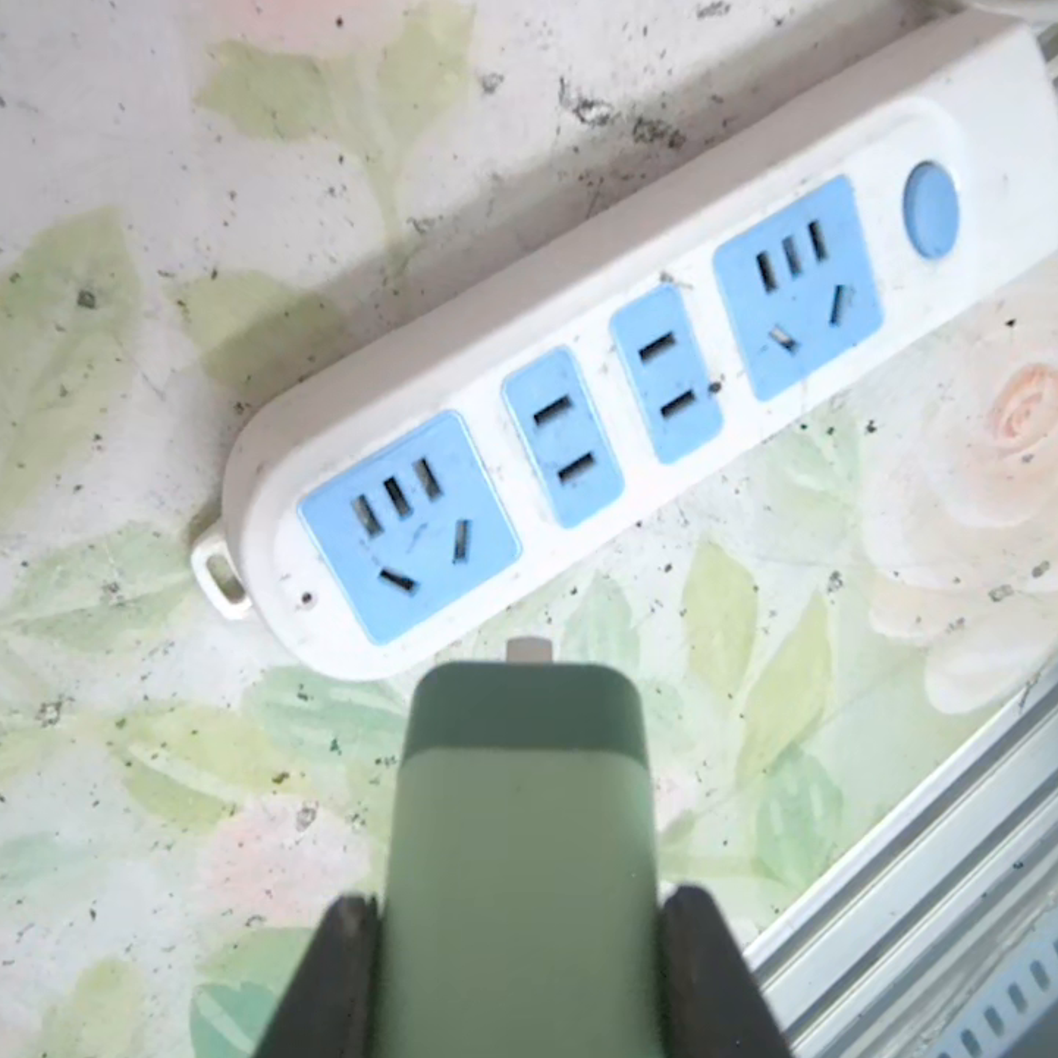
### I need the width of the power strip.
about 5.5 centimetres

### How far does the power strip lie from the point of view of this shot?
about 18.6 centimetres

### Tell me the actual length of the power strip.
about 20.2 centimetres

